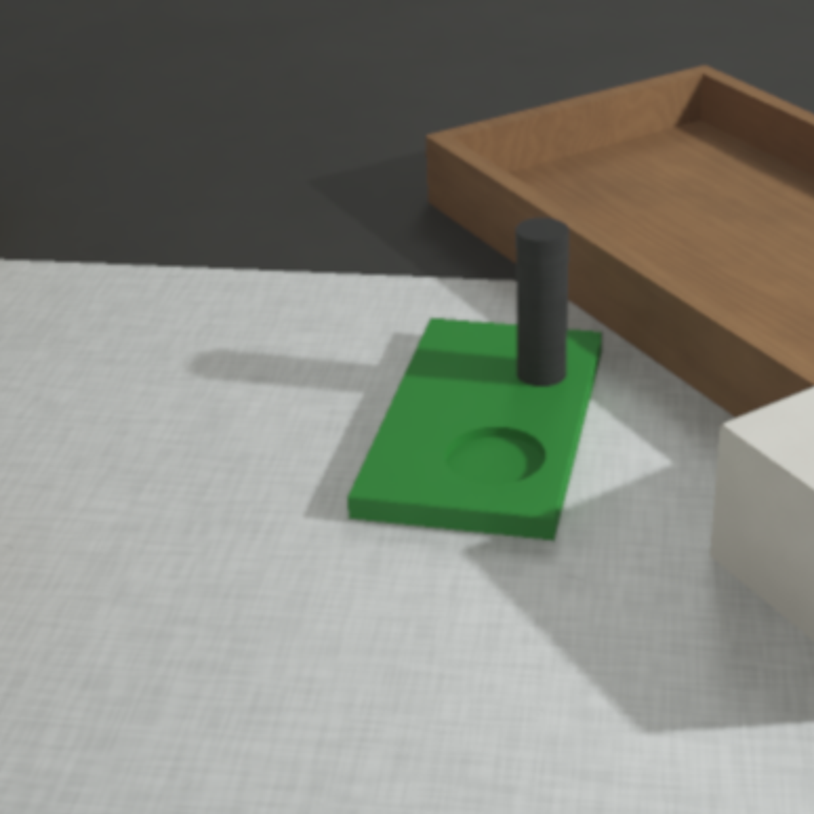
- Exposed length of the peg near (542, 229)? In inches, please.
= 2.2
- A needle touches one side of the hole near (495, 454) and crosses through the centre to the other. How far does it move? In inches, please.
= 1.3
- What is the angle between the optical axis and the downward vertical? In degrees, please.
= 57
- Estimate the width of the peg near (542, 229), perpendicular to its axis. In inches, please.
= 0.7
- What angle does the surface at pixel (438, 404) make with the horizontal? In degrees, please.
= 0
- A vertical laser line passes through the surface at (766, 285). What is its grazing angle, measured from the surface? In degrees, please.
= 90
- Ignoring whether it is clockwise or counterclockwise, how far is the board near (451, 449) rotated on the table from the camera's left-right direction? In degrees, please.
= 76
